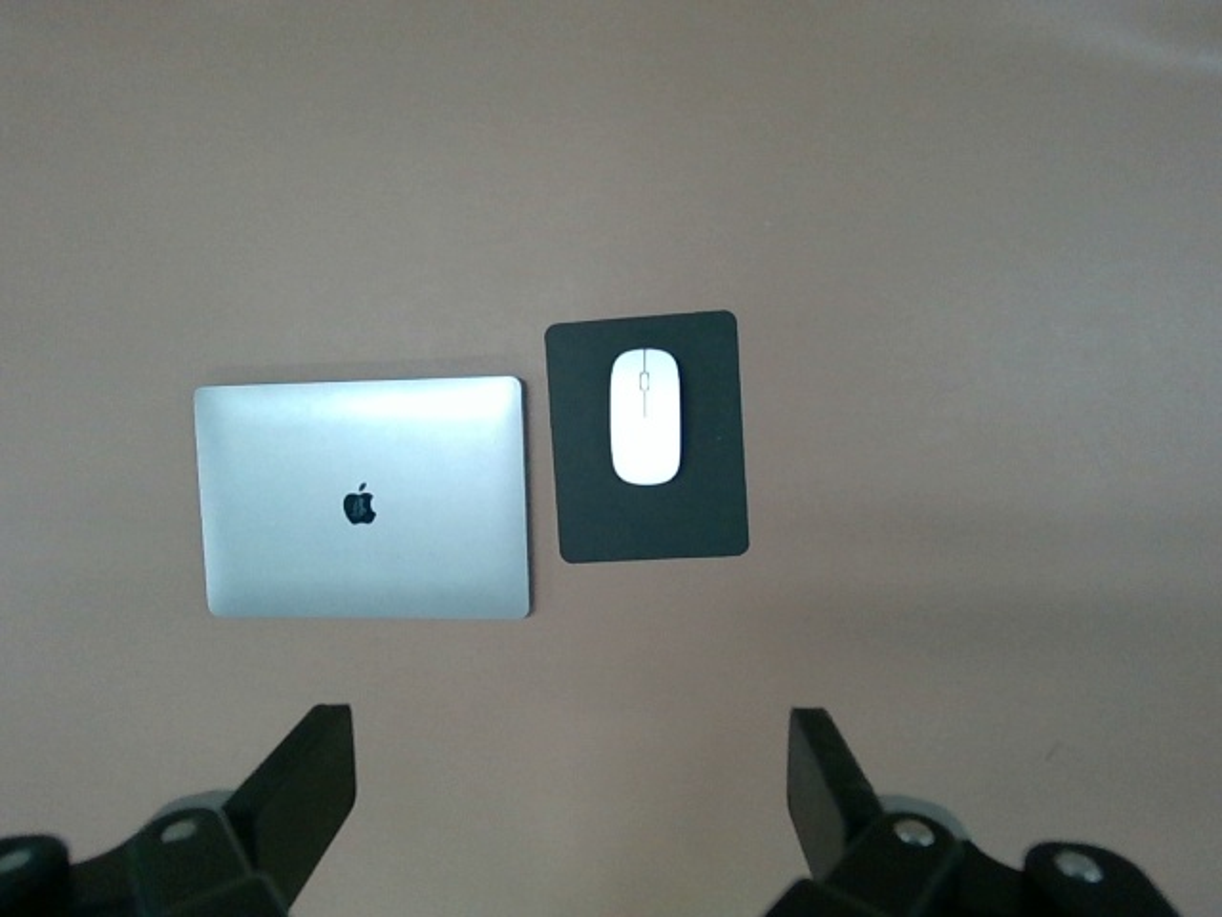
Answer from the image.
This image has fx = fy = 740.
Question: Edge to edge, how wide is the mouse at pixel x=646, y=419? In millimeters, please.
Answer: 59 millimeters

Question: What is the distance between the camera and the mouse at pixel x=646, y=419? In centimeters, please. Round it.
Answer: 62 centimeters

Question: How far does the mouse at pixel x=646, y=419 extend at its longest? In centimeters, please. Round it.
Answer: 11 centimeters

